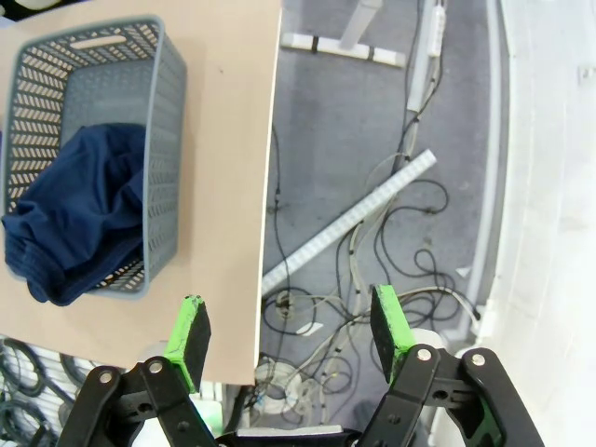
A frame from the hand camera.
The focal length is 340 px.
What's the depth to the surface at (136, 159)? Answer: 36.6 cm
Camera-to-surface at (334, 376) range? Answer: 149.6 cm
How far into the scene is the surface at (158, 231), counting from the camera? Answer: 35.9 cm
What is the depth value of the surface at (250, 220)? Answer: 44.6 cm
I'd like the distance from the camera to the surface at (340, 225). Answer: 135.7 cm
